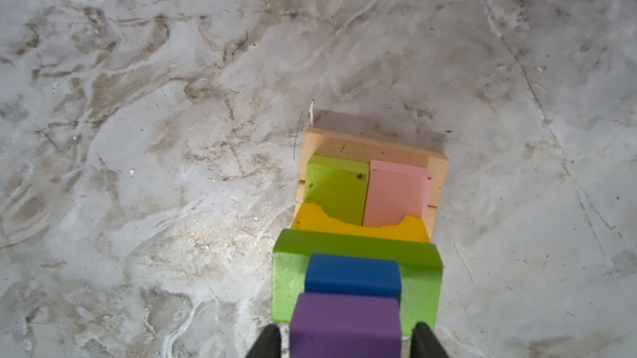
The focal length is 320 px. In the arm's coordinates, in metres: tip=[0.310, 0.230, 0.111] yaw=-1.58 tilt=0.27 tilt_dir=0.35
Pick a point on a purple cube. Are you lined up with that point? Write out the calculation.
Purple cube: at (345, 330)
Where the gripper would land: (343, 341)
Error right in the picture ≈ 0.002 m
Error up in the picture ≈ 0.011 m
Picture right, in the arm's axes = (cos(yaw), sin(yaw)) = (cos(-1.58), sin(-1.58)) = (-0.009, -1.000)
Picture up, in the arm's axes = (-sin(yaw), cos(yaw)) = (1.000, -0.009)
Move = error right × picture right + error up × picture up = 0.002 × (-0.009, -1.000) + 0.011 × (1.000, -0.009) = (0.011, -0.002) m
Goal = tip + move = (0.310, 0.230) + (0.011, -0.002) = (0.321, 0.228) m
Length of the move = √(0.011² + (-0.002)²) = 0.011 m
Lined up (within 0.02 m)? 0.011 < 0.02, so yes
